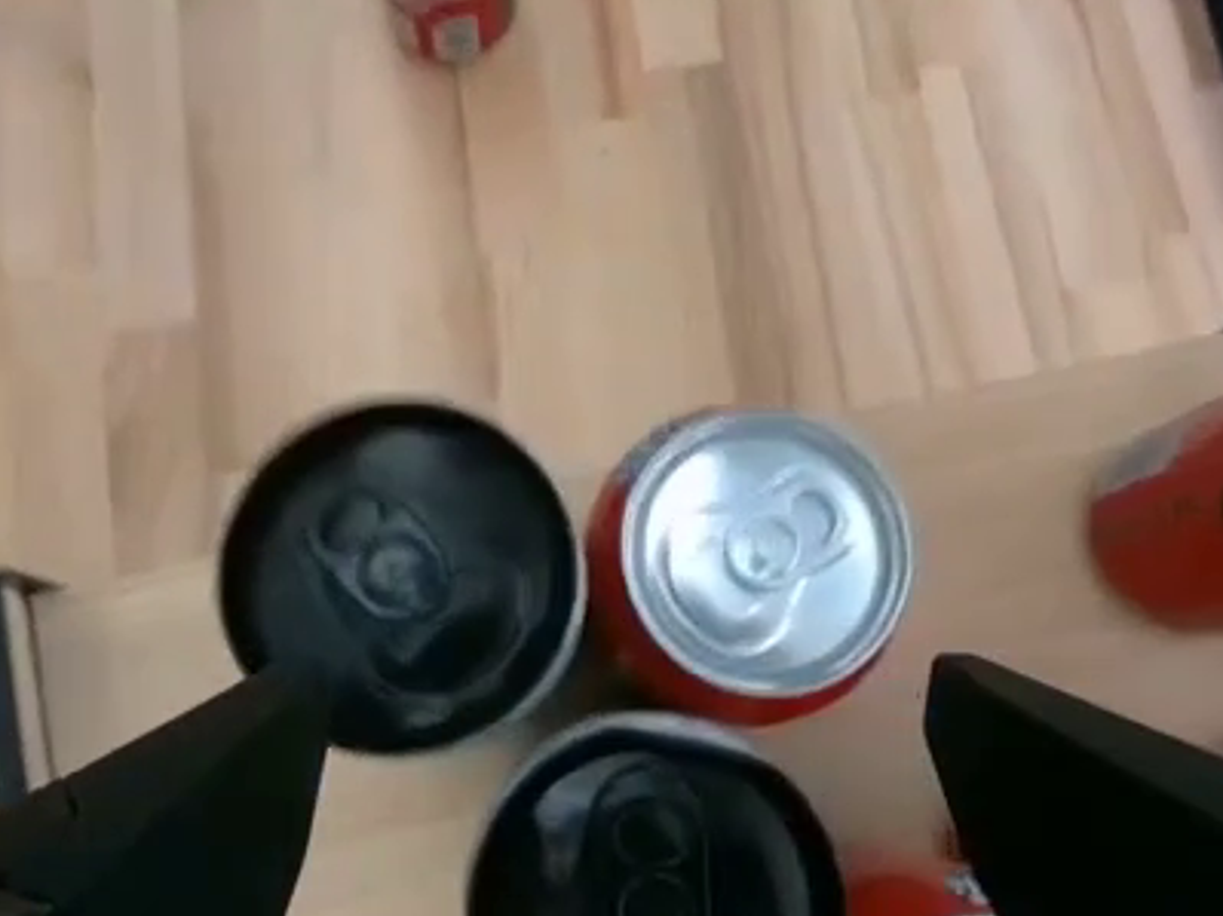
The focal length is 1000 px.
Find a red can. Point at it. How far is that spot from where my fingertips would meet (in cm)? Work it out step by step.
Where the fingertips would meet: pixel (640, 691), depth ≈ 10.9 cm
Red can: pixel (467, 22), depth ≈ 46.8 cm
Forward = object depth - fingertip depth = 46.8 - 10.9 = 35.9 cm
Right of the fingertips ≈ -4.7 cm
Down from the fingertips ≈ -25.5 cm
Distance = sqrt(forward^2 + right^2 + down^2) = sqrt(35.9^2 + (-4.7)^2 + (-25.5)^2) = 44.3 cm
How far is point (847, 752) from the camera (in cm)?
29.5
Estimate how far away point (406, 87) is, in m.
0.50
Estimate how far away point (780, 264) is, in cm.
48.0
